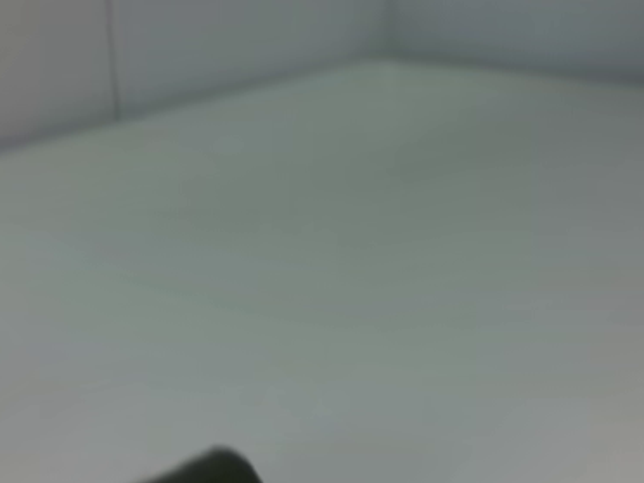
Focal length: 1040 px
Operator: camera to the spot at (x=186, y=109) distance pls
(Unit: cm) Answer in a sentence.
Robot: The spot at (x=186, y=109) lies at roughly 99.0 centimeters from the camera.
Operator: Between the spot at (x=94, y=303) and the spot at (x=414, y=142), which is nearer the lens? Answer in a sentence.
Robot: Looking at the spot at (x=414, y=142) and the spot at (x=94, y=303), the camera sits closer to the spot at (x=94, y=303).
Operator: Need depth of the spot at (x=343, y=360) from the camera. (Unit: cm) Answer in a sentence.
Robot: The range from the camera to the spot at (x=343, y=360) is 46.6 centimeters.
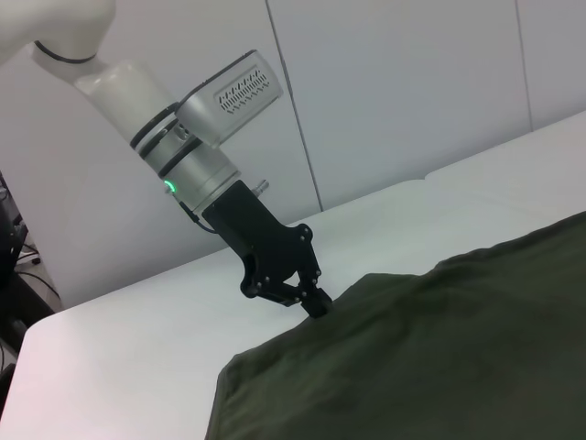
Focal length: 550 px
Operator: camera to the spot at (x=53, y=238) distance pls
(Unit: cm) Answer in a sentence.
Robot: The spot at (x=53, y=238) lies at roughly 77.1 centimeters from the camera.
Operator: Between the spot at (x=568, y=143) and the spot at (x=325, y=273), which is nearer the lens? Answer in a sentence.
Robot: Looking at the spot at (x=325, y=273) and the spot at (x=568, y=143), the camera sits closer to the spot at (x=325, y=273).
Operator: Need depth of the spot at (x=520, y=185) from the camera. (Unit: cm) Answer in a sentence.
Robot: The range from the camera to the spot at (x=520, y=185) is 72.7 centimeters.
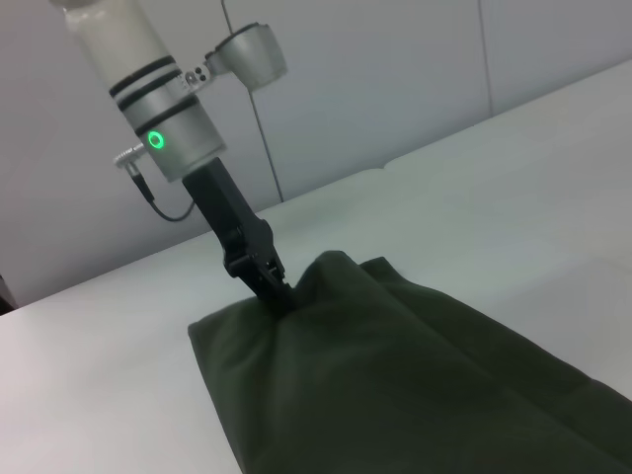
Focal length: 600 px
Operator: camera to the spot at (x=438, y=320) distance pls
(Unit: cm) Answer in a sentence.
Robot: The spot at (x=438, y=320) lies at roughly 51.9 centimeters from the camera.
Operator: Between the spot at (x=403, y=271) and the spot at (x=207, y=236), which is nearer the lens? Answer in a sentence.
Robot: Looking at the spot at (x=207, y=236) and the spot at (x=403, y=271), the camera sits closer to the spot at (x=403, y=271).
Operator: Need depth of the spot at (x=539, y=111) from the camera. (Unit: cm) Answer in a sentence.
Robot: The range from the camera to the spot at (x=539, y=111) is 95.1 centimeters.
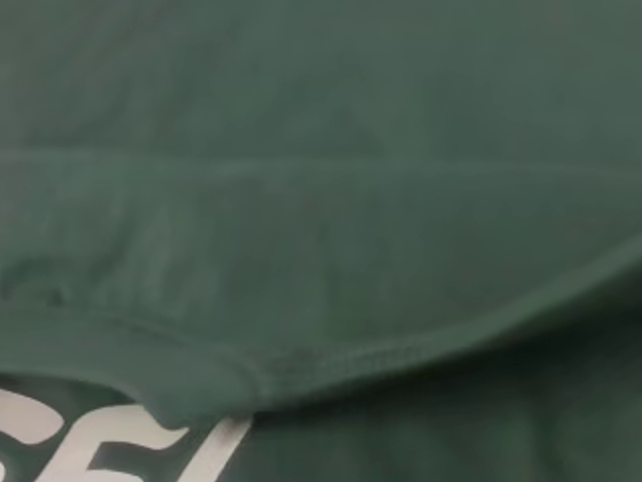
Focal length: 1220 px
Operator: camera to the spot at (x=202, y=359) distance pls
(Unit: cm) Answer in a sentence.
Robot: The spot at (x=202, y=359) lies at roughly 30.8 centimeters from the camera.
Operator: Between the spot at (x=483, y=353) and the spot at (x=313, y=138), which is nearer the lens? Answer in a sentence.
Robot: Looking at the spot at (x=313, y=138) and the spot at (x=483, y=353), the camera sits closer to the spot at (x=483, y=353).
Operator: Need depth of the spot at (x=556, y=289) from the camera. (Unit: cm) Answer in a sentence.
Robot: The range from the camera to the spot at (x=556, y=289) is 27.7 centimeters.
